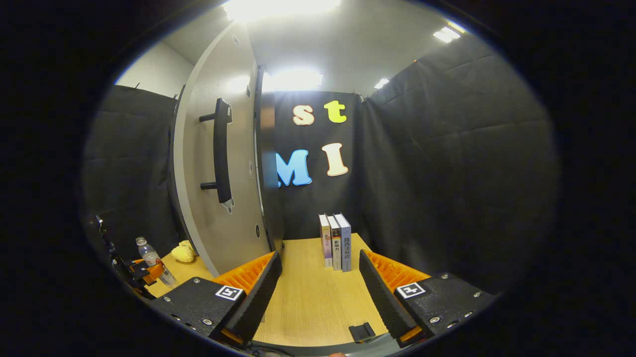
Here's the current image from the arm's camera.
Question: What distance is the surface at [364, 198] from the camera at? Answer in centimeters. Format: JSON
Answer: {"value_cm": 117.8}

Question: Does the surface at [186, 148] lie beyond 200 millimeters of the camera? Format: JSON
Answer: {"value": false}

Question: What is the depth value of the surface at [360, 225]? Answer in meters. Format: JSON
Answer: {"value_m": 1.189}

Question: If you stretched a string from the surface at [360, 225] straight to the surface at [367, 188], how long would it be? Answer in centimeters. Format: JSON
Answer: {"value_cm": 33.4}

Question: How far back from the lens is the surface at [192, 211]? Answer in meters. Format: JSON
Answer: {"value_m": 0.122}

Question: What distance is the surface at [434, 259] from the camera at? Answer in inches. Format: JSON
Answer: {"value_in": 22.4}

